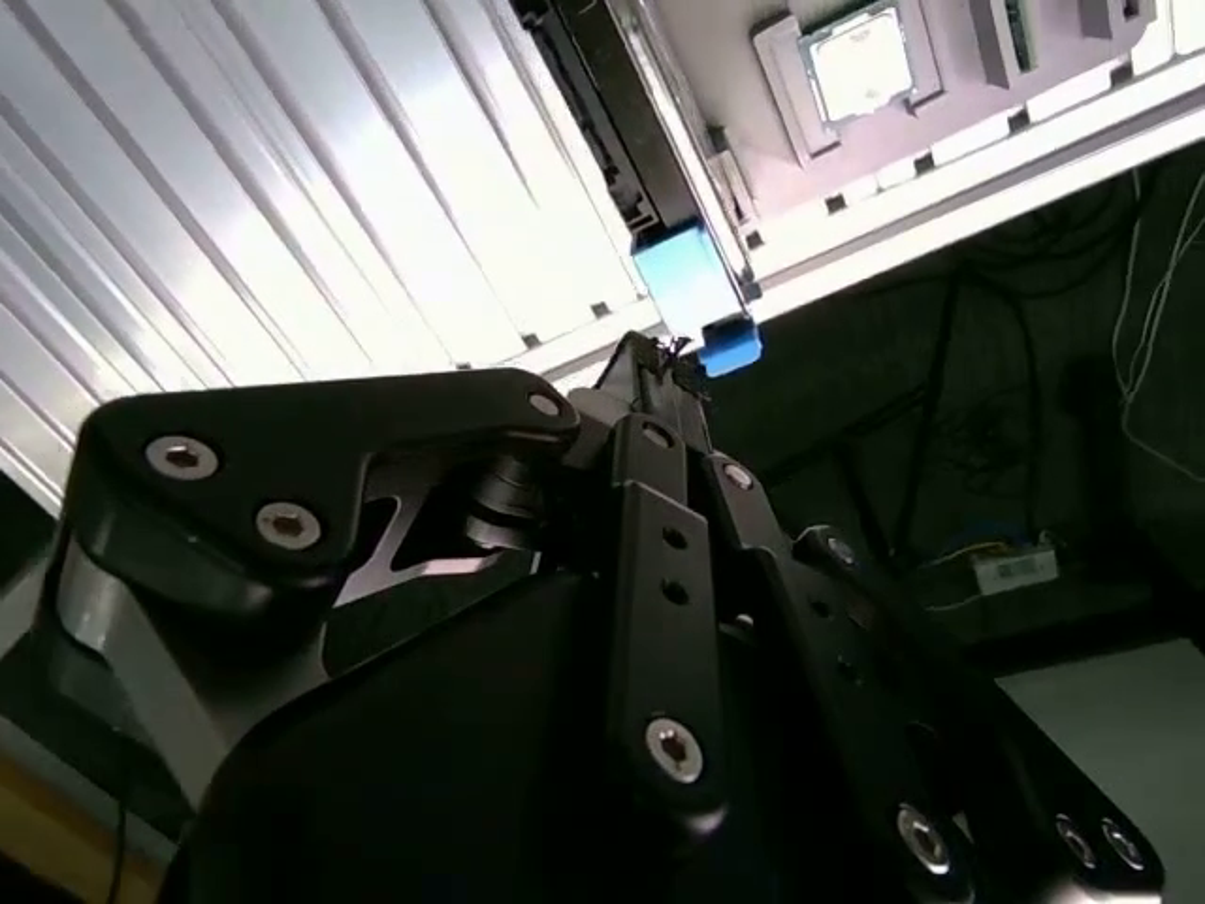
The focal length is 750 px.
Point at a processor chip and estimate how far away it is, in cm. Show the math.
Pixel: (859, 70)
Opposite edges: (812, 80), (906, 51)
Size in the image = √((906 − 812)² + (80 − 51)²) = 98 px
True size ≈ 3.6 cm
Depth = focal length × true size / size in the image = 750 × 3.6 / 98 = 27.6 cm
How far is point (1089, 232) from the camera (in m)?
1.14
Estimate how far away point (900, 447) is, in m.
1.35
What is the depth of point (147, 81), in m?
0.32
